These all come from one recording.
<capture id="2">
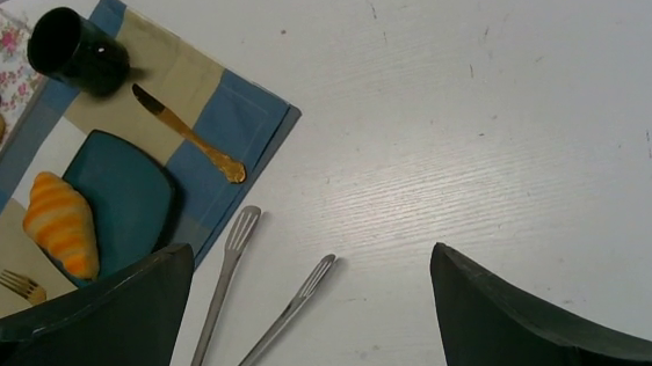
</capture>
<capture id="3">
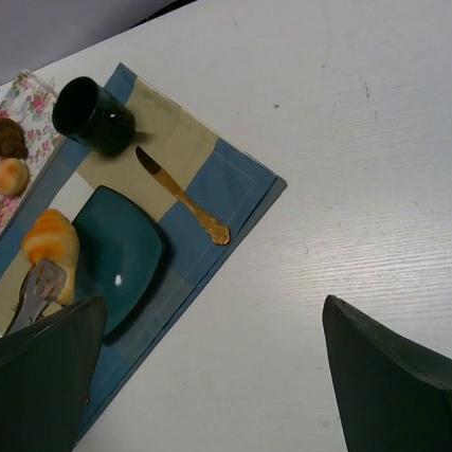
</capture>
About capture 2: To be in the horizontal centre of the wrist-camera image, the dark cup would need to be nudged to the right.
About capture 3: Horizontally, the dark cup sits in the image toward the left.
